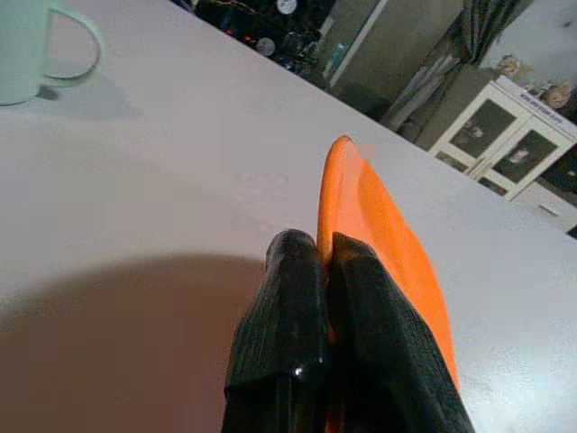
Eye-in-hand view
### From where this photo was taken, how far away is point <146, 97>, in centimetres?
Approximately 32.7 centimetres

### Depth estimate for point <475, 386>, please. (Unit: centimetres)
Approximately 26.3 centimetres

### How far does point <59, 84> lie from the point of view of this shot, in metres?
Approximately 0.249 metres

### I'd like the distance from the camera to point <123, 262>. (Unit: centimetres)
Approximately 19.1 centimetres

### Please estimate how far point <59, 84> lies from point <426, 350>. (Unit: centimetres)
Approximately 28.4 centimetres

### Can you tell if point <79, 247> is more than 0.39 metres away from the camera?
No

